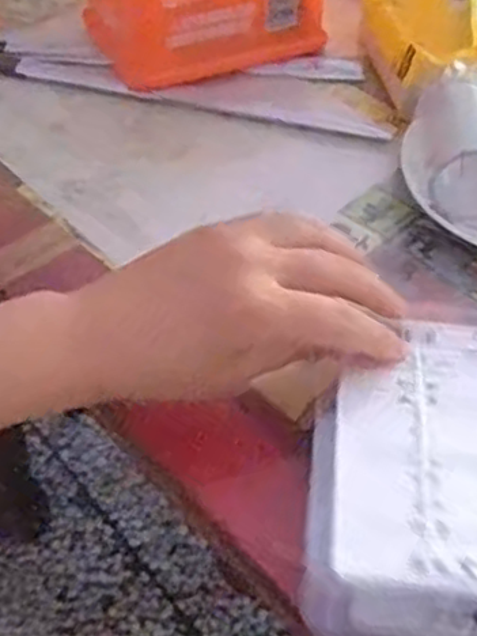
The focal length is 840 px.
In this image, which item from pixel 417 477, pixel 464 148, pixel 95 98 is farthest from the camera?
pixel 95 98

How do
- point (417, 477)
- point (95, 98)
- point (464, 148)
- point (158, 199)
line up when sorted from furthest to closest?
point (95, 98) > point (158, 199) > point (464, 148) > point (417, 477)

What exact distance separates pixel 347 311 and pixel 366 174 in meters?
0.190

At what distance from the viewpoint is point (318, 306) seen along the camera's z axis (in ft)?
1.181

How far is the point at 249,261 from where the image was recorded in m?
0.356

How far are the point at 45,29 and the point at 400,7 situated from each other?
0.875 ft

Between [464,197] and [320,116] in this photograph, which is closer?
[464,197]

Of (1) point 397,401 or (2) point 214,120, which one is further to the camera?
(2) point 214,120

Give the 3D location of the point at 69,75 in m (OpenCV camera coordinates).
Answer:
(-0.120, -0.172, 0.587)

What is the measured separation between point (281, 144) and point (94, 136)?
0.405 feet

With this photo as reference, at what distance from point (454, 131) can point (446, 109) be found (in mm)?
21

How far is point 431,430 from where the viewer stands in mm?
359

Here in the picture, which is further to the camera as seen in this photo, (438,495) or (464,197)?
(464,197)

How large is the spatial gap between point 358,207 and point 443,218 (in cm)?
5.9

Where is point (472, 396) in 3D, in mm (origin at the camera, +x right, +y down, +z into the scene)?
(104, 34, 375)

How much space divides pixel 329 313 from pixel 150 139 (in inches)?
9.50

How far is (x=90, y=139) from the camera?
54.6cm

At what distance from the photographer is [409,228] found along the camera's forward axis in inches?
19.68

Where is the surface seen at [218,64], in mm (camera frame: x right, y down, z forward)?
(-15, -180, 582)

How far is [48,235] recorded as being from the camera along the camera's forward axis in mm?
483

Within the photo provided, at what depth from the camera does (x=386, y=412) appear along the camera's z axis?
366 millimetres

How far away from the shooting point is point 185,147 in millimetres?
548

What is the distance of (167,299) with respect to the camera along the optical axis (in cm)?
35.5
